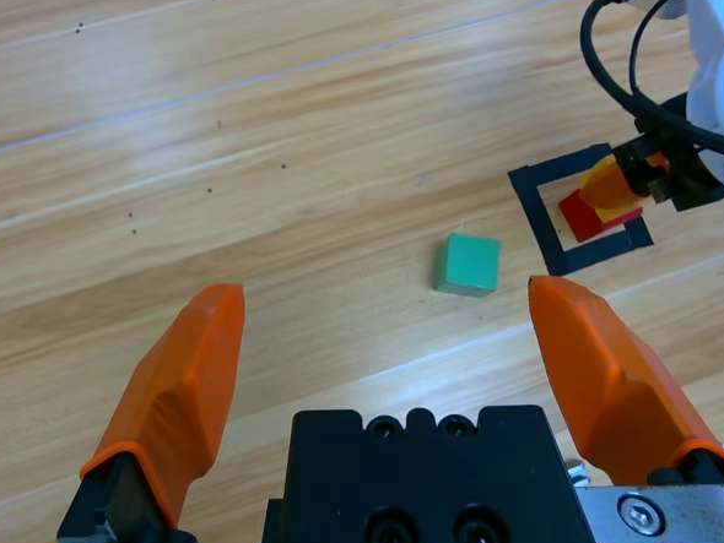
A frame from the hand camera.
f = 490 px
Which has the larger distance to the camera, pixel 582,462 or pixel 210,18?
For pixel 582,462 versus pixel 210,18, the deeper object is pixel 210,18.
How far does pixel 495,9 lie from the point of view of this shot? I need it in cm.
The camera sees pixel 495,9 at a depth of 46.9 cm.
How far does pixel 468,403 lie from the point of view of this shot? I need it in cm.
Seen from the camera, pixel 468,403 lies at a depth of 39.3 cm.
